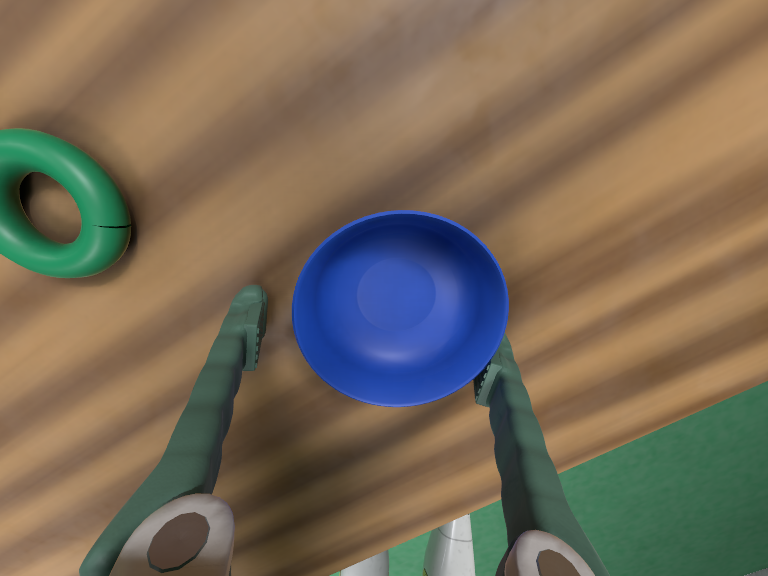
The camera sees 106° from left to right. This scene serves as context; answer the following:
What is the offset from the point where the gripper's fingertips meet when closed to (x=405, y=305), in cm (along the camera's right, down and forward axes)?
(1.8, -1.5, -1.0)

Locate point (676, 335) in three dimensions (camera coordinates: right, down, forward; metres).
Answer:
(0.188, 0.030, 0.184)

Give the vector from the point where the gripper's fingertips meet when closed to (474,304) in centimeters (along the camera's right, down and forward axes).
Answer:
(5.4, -1.6, -2.2)

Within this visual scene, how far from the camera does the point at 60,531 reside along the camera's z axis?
0.765 ft

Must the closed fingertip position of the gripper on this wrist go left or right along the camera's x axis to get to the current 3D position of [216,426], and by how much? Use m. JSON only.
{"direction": "left", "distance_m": 0.042}

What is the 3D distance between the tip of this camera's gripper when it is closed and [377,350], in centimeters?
1.3

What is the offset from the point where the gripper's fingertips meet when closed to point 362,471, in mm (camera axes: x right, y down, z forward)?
(-10, 115, 44)

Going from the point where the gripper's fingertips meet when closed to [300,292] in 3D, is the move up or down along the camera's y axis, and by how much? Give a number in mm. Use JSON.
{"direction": "up", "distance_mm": 23}

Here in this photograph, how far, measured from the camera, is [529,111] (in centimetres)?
13.9

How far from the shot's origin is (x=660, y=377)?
196 millimetres

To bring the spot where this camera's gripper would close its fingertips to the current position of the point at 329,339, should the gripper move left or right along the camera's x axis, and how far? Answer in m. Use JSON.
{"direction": "left", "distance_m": 0.024}

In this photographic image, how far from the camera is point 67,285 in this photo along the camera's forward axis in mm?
162

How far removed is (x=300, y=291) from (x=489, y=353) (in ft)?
0.311

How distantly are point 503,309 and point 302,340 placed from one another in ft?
0.311

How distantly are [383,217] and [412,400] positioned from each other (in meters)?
0.095

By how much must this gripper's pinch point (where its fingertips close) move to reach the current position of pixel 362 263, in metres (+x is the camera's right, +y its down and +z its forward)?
(-0.006, -0.038, -0.021)

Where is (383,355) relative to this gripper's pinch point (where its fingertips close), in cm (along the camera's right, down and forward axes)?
(0.6, 1.5, -0.6)

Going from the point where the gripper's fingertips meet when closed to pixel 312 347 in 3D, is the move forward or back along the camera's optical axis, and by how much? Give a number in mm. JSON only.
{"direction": "back", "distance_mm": 33}

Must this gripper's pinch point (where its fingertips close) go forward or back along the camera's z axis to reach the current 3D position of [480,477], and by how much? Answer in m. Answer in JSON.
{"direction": "forward", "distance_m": 0.050}

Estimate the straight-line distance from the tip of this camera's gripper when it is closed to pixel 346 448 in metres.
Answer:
0.101
